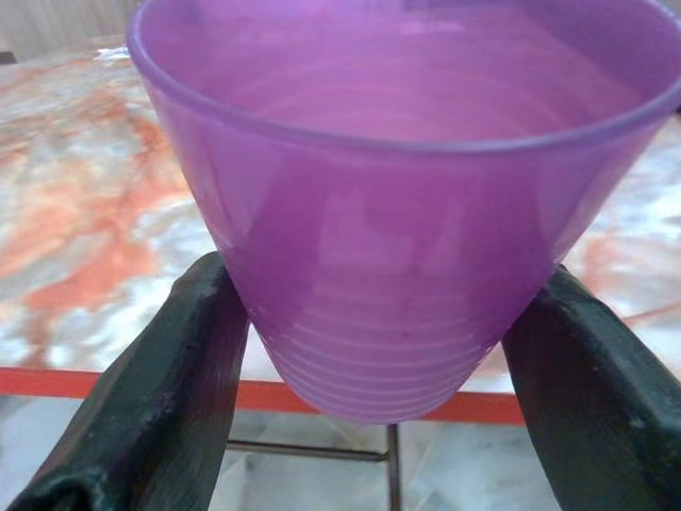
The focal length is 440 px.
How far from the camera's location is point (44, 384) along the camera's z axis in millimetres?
193

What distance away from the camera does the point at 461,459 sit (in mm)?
807

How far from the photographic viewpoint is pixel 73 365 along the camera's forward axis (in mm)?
190

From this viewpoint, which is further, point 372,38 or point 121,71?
point 121,71

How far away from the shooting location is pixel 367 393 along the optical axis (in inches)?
3.26

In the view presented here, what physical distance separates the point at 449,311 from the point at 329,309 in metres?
0.017

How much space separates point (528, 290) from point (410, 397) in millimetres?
35

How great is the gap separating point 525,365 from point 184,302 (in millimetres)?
60

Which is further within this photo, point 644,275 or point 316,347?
point 644,275

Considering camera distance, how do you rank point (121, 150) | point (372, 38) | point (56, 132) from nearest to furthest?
point (372, 38) → point (121, 150) → point (56, 132)

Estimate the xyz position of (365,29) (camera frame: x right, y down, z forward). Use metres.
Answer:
(0.003, -0.042, 0.081)

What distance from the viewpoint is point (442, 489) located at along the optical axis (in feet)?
2.551

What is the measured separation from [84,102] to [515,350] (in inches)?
23.94

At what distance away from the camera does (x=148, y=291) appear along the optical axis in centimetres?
22.4

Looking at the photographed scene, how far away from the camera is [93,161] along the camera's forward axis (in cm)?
37.1

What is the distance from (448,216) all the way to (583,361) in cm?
3.1

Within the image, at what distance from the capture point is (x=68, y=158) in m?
0.385

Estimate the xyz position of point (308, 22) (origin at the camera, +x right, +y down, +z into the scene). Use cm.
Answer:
(-0.7, -4.1, 7.7)

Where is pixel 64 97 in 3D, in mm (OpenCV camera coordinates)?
(-376, -204, 560)

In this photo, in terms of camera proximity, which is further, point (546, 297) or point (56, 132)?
point (56, 132)

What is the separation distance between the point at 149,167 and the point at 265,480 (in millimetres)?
698

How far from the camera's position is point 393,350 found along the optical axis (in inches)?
2.69

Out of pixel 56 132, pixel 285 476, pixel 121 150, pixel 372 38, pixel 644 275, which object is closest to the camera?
pixel 372 38
